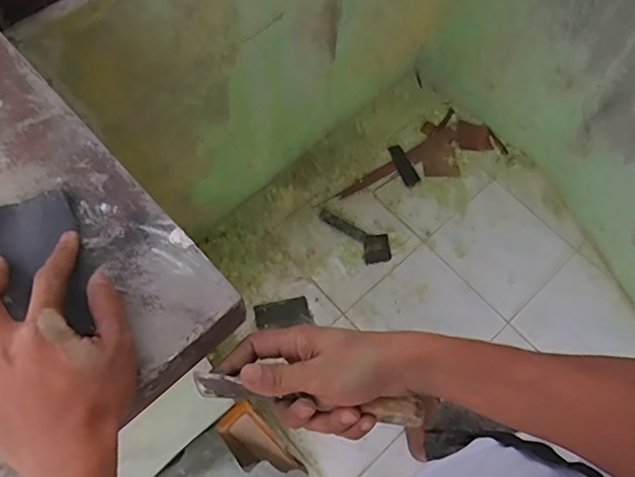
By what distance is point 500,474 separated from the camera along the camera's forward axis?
0.47m

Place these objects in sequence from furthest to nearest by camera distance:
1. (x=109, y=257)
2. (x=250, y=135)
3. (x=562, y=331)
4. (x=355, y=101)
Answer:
(x=355, y=101) → (x=562, y=331) → (x=250, y=135) → (x=109, y=257)

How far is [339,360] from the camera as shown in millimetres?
381

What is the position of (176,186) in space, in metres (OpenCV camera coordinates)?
(-0.287, -0.106, 1.068)

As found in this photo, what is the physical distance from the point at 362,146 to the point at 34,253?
1232mm

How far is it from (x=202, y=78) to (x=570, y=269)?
1.03 metres

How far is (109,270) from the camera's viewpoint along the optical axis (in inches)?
16.09

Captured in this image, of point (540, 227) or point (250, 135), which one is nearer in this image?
point (250, 135)

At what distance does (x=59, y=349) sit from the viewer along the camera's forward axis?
13.33 inches

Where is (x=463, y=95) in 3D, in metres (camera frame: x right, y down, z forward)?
(0.433, -0.422, 1.548)

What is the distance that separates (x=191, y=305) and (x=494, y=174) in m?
1.31

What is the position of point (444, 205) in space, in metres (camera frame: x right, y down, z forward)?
(0.360, -0.095, 1.484)

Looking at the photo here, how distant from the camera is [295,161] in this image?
1.48 meters

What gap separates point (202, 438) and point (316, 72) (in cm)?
82.3

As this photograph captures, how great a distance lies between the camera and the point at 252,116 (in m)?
1.17

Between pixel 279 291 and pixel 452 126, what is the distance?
2.380 ft

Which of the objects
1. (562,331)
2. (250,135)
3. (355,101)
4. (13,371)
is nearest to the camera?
(13,371)

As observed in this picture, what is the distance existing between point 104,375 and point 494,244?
4.074 feet

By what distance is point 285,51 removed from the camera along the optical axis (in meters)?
1.08

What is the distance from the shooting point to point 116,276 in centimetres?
40.7

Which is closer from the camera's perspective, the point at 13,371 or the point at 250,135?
the point at 13,371

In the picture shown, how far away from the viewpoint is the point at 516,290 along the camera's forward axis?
139.4 cm
